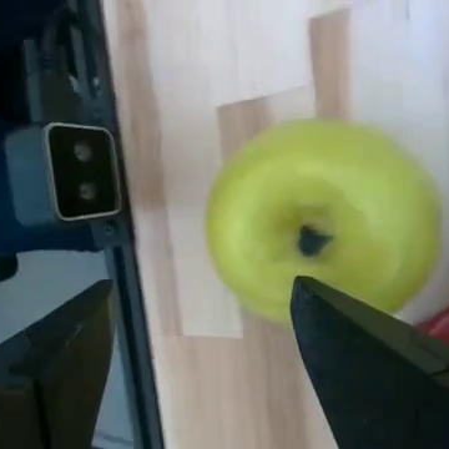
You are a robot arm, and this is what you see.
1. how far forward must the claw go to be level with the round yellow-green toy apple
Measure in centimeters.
about 2.8 centimetres
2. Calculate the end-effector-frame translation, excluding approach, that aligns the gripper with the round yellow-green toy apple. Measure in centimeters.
right: 4.1 centimetres, up: 1.7 centimetres
